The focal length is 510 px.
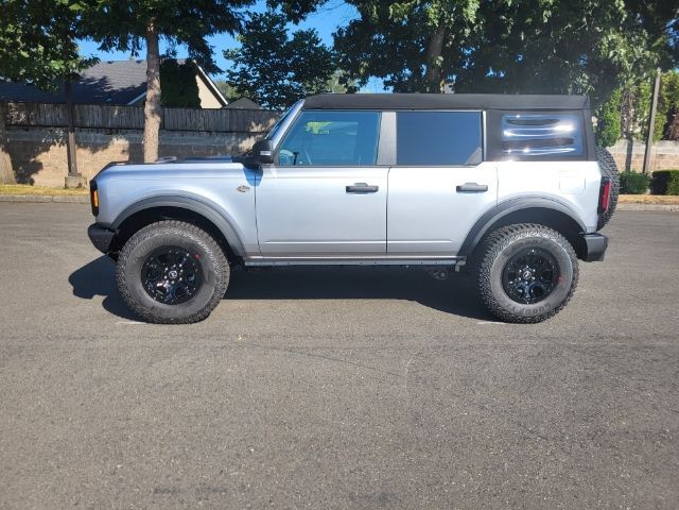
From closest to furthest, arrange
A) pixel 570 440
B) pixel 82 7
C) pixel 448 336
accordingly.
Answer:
pixel 570 440
pixel 448 336
pixel 82 7

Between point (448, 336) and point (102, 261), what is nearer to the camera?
point (448, 336)

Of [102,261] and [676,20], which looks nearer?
[102,261]

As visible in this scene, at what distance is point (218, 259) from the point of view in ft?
14.5

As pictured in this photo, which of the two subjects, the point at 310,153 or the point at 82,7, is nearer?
the point at 310,153

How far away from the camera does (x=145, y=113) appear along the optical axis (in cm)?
1469

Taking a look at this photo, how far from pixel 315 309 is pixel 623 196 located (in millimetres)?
14298

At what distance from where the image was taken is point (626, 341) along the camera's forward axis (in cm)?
422

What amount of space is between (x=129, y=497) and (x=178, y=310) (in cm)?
229

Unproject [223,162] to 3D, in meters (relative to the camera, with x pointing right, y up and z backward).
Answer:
(-1.06, 0.85, -4.68)

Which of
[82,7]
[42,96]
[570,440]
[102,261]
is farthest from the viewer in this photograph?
[42,96]

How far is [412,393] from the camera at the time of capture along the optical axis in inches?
128

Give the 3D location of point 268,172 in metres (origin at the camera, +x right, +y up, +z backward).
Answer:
(-0.61, 0.71, -4.41)

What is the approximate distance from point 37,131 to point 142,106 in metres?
3.45

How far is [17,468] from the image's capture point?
2.42 m

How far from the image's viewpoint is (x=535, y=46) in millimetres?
13164

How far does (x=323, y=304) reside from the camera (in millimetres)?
5117

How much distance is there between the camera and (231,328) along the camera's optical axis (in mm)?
4371

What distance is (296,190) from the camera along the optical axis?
439 centimetres

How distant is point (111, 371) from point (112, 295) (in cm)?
199

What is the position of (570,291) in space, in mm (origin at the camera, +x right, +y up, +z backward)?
(2057, -326, -4562)

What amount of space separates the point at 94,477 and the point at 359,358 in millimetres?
1927

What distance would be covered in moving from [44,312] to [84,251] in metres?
2.86
